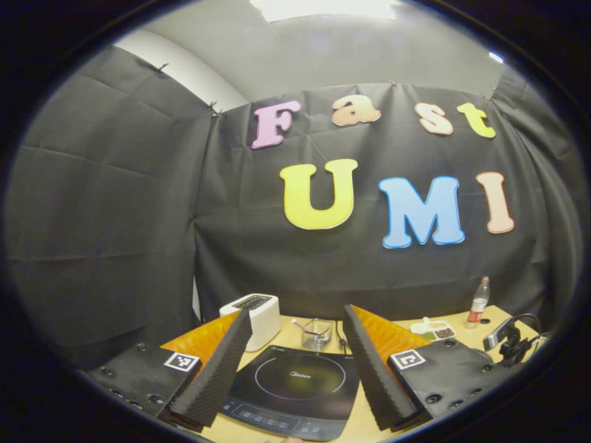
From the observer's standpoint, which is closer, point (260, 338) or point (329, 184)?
point (260, 338)

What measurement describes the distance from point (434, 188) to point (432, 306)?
1.753 ft

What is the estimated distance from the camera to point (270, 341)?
1.789ft

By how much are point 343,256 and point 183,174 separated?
100.9cm

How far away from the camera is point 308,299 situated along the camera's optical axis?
74.6cm

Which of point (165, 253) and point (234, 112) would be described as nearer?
point (165, 253)

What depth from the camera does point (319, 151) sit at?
87.9cm

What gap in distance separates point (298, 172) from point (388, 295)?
70.1 centimetres

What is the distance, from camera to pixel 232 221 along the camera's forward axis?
0.917 meters

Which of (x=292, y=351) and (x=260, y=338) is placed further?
(x=260, y=338)

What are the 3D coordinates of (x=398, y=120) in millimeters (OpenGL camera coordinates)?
(521, 585, -778)

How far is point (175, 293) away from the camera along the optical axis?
0.792 m

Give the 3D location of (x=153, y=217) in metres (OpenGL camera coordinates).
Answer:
(-0.712, 0.026, -0.806)

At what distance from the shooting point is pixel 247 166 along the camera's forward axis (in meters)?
1.006

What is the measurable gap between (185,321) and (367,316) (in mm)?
1036

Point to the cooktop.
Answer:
[295,387]

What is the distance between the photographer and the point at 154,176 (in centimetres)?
84.7

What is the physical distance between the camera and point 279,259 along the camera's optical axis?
811 mm
